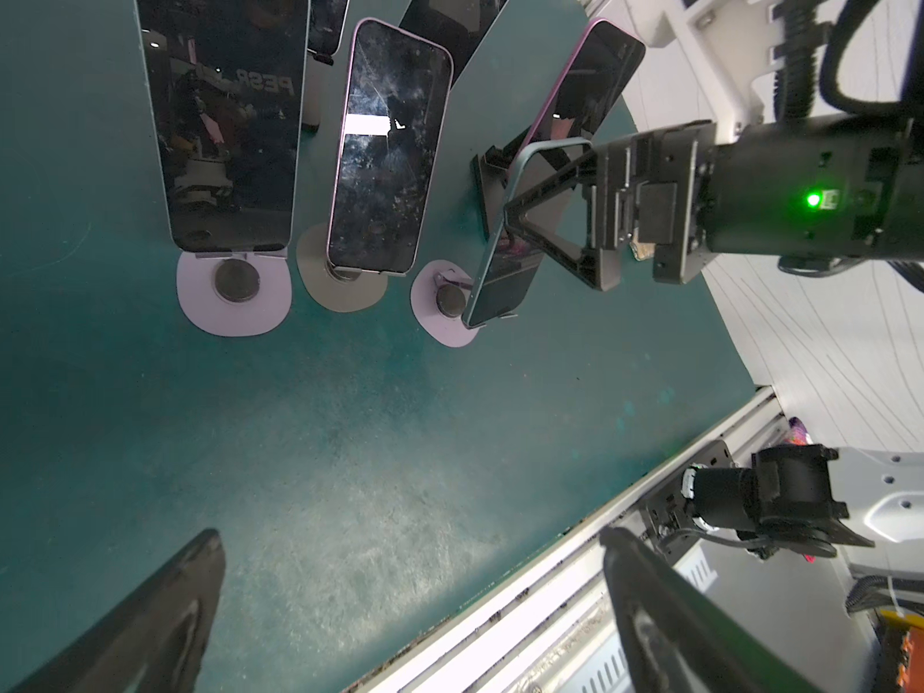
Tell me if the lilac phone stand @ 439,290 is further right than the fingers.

yes

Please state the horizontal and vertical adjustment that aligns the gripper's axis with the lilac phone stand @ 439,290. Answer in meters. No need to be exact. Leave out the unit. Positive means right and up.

[0.03, -0.05]

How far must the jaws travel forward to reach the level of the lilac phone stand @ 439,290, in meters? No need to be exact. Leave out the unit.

0.31

